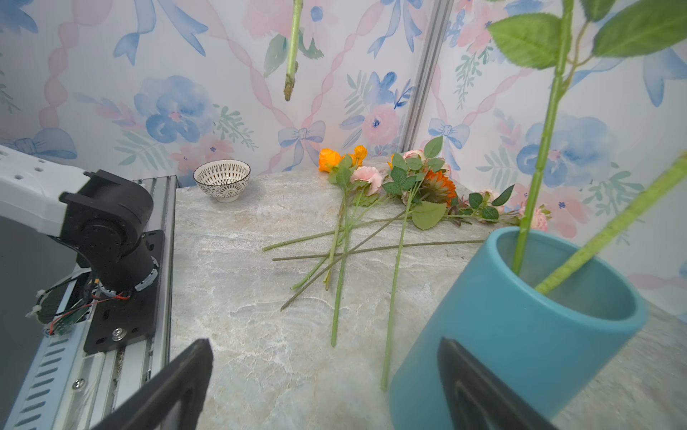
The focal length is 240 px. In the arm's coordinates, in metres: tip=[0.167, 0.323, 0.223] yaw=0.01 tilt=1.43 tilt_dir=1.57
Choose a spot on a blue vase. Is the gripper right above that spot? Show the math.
Blue vase: at (545, 341)
Spot straight below the gripper: below the picture
Error right in the picture ≈ 0.111 m
Error up in the picture ≈ 0.014 m
Picture right, in the arm's axes = (cos(yaw), sin(yaw)) = (cos(0.01), sin(0.01)) = (1.000, 0.010)
Picture up, in the arm's axes = (-sin(yaw), cos(yaw)) = (-0.010, 1.000)
Move = error right * picture right + error up * picture up = 0.111 * (1.000, 0.010) + 0.014 * (-0.010, 1.000) = (0.111, 0.015) m
Goal = tip + move = (0.167, 0.323) + (0.111, 0.015) = (0.278, 0.338) m
Length of the move = sqrt(0.111^2 + 0.015^2) = 0.112 m
Lined up (within 0.02 m)? 0.112 >= 0.02, so no
